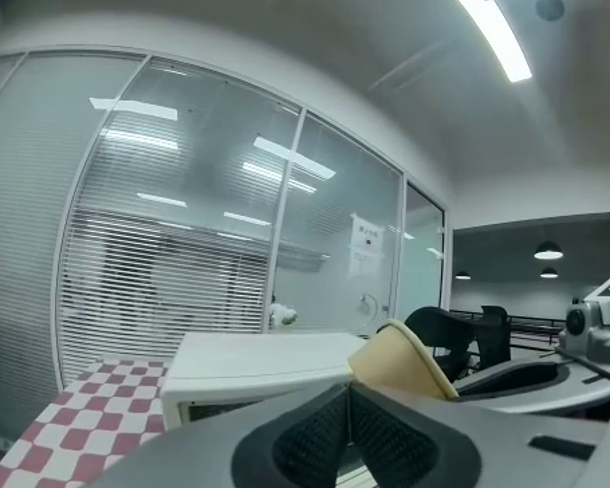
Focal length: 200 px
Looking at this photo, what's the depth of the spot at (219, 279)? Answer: ~0.979 m
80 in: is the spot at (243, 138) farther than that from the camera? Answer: no
